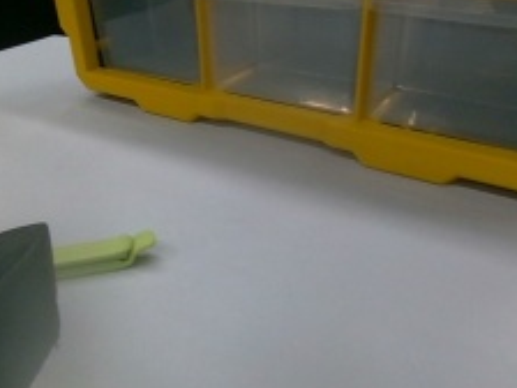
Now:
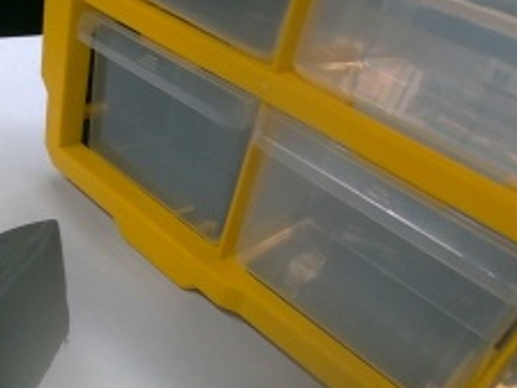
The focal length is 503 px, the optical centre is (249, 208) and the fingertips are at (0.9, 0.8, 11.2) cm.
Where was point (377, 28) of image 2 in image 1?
out of view
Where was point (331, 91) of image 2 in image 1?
out of view
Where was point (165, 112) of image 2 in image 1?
[145, 16]
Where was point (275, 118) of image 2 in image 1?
out of view
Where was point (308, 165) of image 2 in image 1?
out of view
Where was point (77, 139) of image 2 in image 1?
[97, 65]
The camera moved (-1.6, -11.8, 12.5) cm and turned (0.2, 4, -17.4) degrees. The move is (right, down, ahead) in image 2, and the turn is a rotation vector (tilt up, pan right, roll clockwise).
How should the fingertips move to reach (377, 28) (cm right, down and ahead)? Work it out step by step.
Same point in image 1: out of view, so can't triangulate
Estimated depth ≈ 17.1 cm
Right of the camera = (x - centre x) · depth / focal length = (377 - 249) · 17.1 / 503 = 4.4 cm
Down from the camera = (y - centre y) · depth / focal length = (28 - 208) · 17.1 / 503 = -6.1 cm
Offset = (right, down, depth) - fingertips = (4.4, -6.1, 17.1) - (0.9, 0.8, 11.2) = (3.5, -6.9, 5.9) cm
Between the fingers? no
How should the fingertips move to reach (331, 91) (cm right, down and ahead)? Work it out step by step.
Same point in image 1: out of view, so can't triangulate
Estimated depth ≈ 18.5 cm
Right of the camera = (x - centre x) · depth / focal length = (331 - 249) · 18.5 / 503 = 3.0 cm
Down from the camera = (y - centre y) · depth / focal length = (91 - 208) · 18.5 / 503 = -4.3 cm
Offset = (right, down, depth) - fingertips = (3.0, -4.3, 18.5) - (0.9, 0.8, 11.2) = (2.1, -5.1, 7.3) cm
Between the fingers? no
